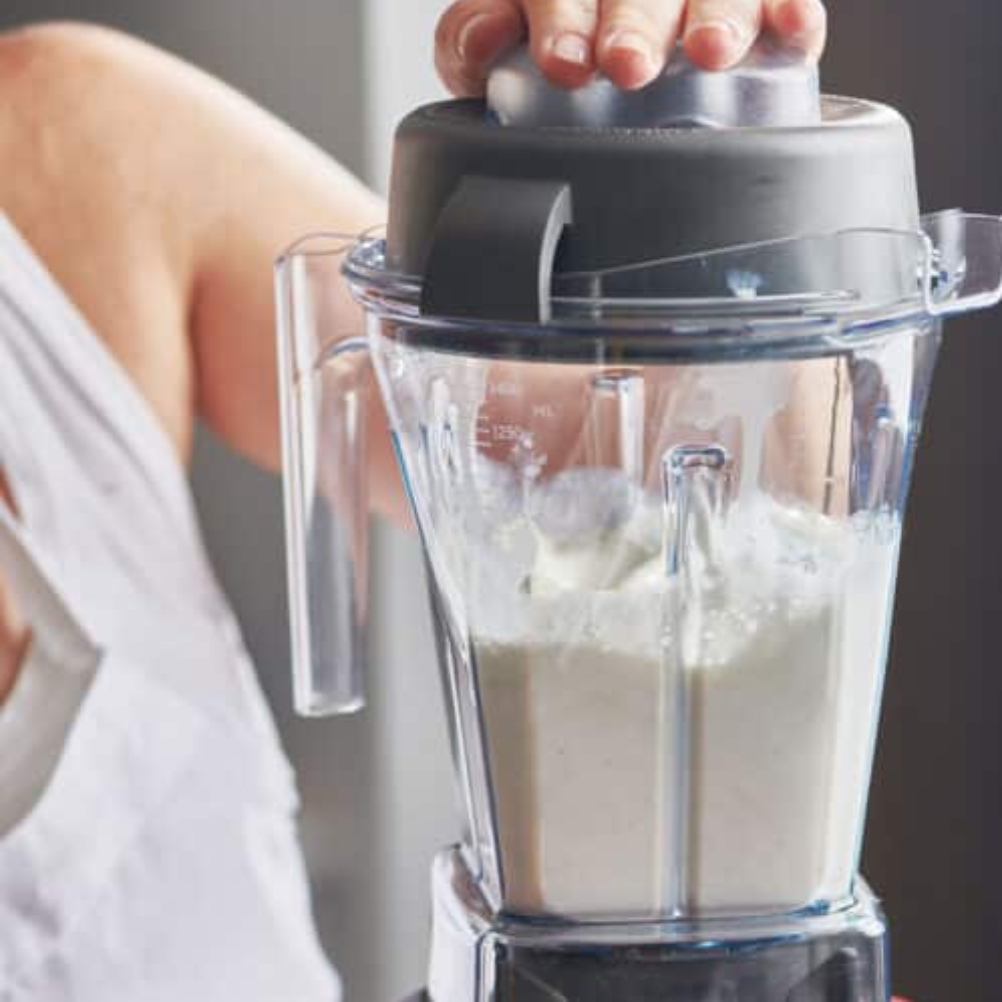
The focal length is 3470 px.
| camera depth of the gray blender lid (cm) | 96.8 |
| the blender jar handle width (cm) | 2.7 |
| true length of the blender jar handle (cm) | 16.2 |
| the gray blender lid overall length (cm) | 16.0 |
